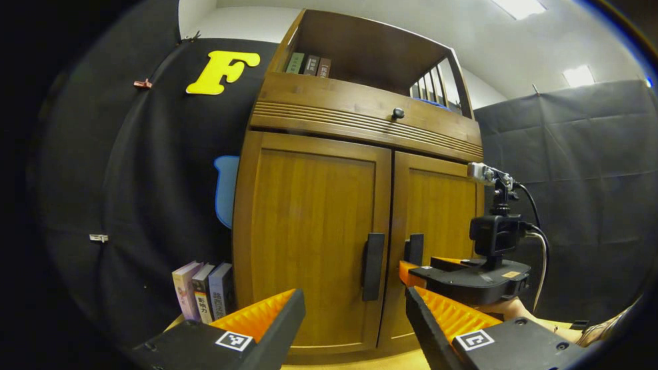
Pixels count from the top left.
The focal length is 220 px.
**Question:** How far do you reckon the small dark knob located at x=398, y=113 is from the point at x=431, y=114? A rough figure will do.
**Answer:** around 114 millimeters

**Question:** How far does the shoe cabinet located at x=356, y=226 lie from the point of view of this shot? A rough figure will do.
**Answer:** around 383 millimeters

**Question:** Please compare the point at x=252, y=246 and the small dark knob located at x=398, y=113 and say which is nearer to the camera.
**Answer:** the point at x=252, y=246

